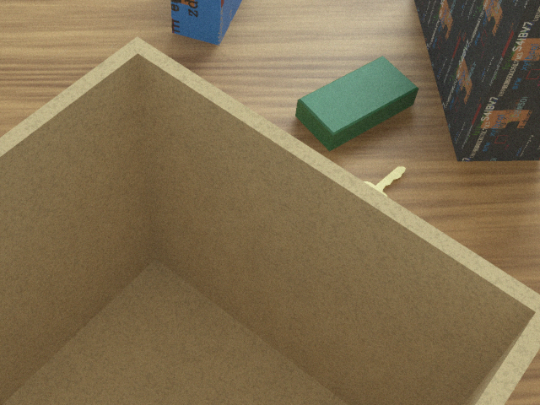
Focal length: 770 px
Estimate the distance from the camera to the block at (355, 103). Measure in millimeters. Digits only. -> 520
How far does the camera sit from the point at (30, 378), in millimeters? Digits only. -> 409
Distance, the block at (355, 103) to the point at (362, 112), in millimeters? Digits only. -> 9
